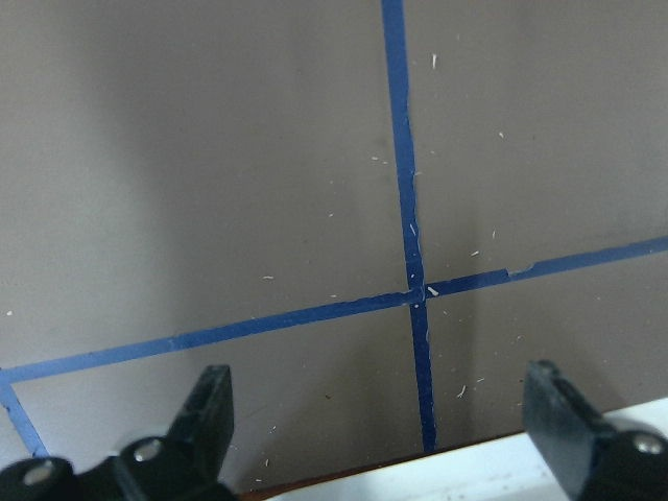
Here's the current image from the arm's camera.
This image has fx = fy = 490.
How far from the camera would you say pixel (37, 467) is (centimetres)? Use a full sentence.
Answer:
Pixel (37, 467) lies at roughly 9.2 centimetres from the camera.
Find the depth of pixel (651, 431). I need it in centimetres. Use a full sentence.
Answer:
From the lens, pixel (651, 431) is about 26.4 centimetres away.
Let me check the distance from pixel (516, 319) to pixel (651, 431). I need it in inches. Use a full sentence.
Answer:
A string stretched from pixel (516, 319) to pixel (651, 431) would measure 3.6 inches.
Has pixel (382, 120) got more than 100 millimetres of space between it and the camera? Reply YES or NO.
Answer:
YES
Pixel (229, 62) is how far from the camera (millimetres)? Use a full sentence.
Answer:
The distance between the lens and pixel (229, 62) is 219 millimetres.
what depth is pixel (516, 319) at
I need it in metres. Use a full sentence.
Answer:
Along the camera's viewing axis, pixel (516, 319) is 0.298 metres out.
